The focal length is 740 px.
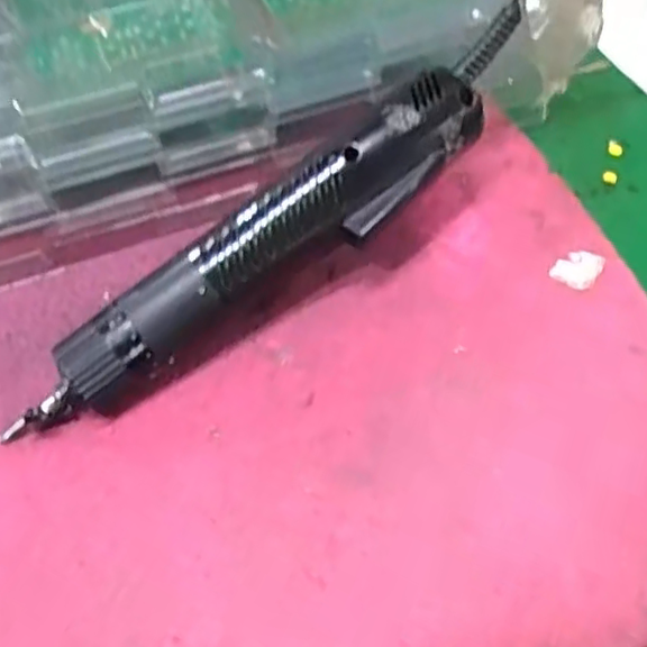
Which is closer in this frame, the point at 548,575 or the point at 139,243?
the point at 548,575

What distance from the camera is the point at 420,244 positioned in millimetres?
327

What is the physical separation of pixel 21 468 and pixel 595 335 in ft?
0.747

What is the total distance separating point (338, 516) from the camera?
0.853 ft

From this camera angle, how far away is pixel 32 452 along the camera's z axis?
278 mm

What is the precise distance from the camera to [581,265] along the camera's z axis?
1.037ft

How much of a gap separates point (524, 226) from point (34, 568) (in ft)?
0.787

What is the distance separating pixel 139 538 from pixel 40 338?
0.103 meters

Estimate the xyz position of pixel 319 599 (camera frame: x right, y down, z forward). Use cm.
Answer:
(-0.1, 9.1, 24.5)

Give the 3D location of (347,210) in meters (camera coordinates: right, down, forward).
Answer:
(0.009, -0.044, 0.289)

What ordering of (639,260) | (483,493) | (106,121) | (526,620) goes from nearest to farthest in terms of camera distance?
(526,620), (483,493), (106,121), (639,260)

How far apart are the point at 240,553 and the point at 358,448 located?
5.6 centimetres

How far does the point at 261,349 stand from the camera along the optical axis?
300 millimetres

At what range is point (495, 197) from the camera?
0.340 meters

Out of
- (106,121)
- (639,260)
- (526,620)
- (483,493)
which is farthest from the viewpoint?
(639,260)

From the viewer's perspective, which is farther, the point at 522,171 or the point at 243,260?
the point at 522,171

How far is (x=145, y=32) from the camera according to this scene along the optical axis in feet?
1.092

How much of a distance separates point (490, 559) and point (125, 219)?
8.12 inches

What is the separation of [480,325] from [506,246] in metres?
0.044

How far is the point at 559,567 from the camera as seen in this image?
24.6 centimetres

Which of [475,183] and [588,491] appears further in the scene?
[475,183]

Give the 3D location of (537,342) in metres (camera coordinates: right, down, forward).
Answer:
(0.086, 0.007, 0.296)

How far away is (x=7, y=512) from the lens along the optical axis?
0.266 m
